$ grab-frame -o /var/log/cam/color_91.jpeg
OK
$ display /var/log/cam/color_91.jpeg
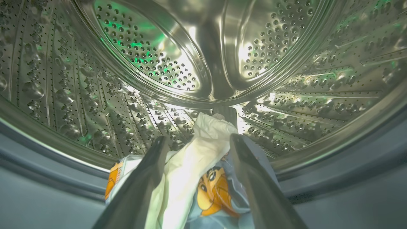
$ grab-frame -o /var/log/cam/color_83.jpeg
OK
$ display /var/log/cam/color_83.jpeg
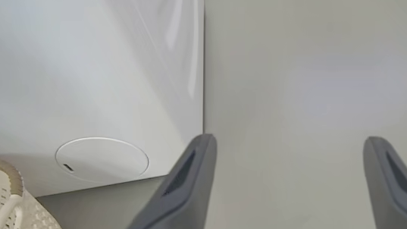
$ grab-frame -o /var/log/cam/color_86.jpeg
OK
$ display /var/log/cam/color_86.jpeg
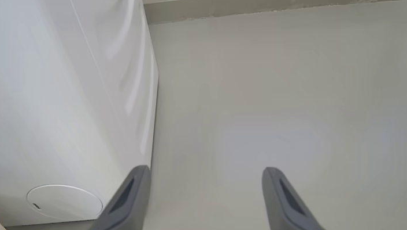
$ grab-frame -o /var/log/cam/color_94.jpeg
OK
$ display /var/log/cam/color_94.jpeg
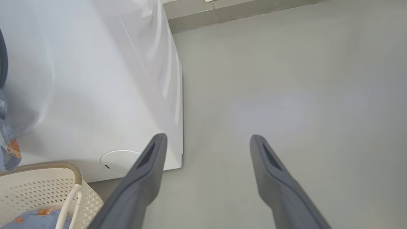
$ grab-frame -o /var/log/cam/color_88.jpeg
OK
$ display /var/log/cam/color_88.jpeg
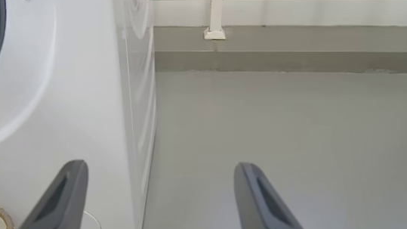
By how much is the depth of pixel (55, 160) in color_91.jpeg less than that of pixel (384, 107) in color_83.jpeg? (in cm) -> 35.0
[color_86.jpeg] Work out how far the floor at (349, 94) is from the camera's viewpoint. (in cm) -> 63.0
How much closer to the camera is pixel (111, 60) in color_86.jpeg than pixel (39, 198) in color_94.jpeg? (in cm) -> 11.9
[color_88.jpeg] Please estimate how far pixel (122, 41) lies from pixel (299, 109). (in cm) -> 68.4
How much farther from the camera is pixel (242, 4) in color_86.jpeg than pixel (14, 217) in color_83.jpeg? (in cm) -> 48.3
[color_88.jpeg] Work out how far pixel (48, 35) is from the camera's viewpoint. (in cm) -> 38.6
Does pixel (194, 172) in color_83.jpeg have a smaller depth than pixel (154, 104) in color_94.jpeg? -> Yes.
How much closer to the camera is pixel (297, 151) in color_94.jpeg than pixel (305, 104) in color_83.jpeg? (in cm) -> 7.9
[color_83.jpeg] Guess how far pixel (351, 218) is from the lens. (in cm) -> 42.4
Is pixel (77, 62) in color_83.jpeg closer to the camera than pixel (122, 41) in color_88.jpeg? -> Yes.
